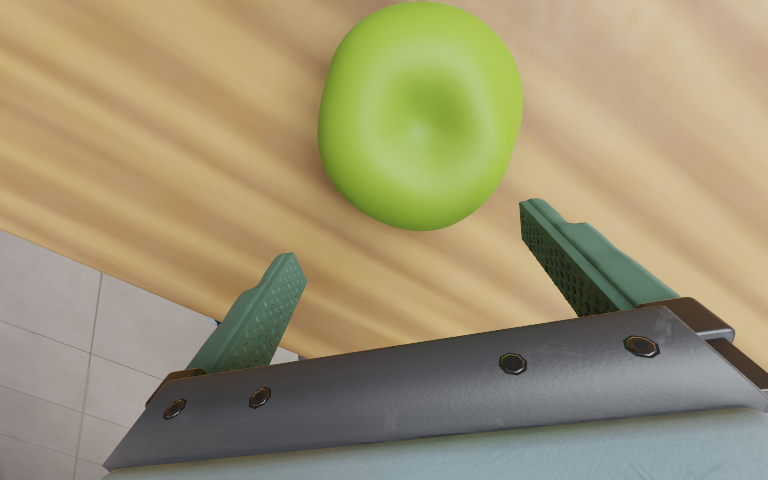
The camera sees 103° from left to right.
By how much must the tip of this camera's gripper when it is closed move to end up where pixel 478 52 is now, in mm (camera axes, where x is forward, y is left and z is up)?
(-14, -33, 87)

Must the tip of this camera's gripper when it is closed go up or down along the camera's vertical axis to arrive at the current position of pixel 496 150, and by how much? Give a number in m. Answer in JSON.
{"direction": "up", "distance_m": 0.047}

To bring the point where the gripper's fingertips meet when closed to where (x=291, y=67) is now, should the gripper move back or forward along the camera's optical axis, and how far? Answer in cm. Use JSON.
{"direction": "forward", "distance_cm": 4.7}

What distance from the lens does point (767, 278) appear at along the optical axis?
0.832 feet

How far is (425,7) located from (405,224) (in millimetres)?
104

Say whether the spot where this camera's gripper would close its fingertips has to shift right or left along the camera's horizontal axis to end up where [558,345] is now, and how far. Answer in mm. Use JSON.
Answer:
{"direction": "right", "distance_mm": 22}

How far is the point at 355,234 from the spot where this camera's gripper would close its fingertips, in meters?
0.108

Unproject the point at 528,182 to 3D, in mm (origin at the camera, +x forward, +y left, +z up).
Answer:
(226, -107, 43)

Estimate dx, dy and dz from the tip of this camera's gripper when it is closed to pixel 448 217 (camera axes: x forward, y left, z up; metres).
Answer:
(0.016, -0.026, 0.015)

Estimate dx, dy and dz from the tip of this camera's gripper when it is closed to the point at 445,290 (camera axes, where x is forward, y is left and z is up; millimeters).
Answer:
(124, -46, -43)

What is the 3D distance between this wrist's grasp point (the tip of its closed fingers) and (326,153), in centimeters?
6.2

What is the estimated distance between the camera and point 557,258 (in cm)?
10.7

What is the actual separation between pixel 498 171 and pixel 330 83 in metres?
0.094

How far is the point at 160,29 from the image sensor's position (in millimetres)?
193

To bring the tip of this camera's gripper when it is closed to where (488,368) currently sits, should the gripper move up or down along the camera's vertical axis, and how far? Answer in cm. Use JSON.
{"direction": "down", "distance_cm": 2.1}

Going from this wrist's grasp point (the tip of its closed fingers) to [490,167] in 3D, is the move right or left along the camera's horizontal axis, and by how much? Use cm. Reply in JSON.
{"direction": "right", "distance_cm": 4.4}

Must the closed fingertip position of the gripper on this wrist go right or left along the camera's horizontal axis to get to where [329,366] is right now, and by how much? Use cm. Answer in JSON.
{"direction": "left", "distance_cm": 2.1}

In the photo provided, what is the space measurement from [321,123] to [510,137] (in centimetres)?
9.7

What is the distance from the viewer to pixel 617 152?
0.213 metres

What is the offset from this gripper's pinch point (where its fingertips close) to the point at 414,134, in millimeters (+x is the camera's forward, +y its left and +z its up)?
(5, -6, 57)
